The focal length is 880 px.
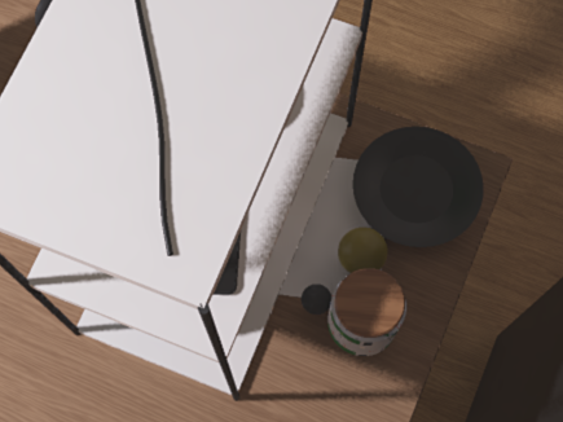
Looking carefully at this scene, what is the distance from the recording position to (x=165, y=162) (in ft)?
2.293

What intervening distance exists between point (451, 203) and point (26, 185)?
661 mm

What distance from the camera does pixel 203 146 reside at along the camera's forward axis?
70.7 cm

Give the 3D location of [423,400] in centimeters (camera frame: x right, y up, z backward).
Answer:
(31.8, -42.5, -198.0)

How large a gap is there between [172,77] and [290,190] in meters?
0.254

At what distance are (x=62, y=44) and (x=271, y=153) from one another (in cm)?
20.1

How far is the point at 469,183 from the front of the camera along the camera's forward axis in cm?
120.0

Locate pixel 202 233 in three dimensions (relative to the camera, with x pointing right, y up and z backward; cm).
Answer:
(-6.1, -1.8, -68.2)

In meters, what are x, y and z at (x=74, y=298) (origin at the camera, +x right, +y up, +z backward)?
(-0.215, -0.091, -0.906)

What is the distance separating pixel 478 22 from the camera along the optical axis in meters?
2.307

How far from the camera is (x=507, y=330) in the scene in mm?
1905

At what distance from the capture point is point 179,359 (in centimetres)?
111.9

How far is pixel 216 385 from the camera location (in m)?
1.108

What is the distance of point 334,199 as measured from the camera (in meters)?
1.205

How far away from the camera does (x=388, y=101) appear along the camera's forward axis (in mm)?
2232
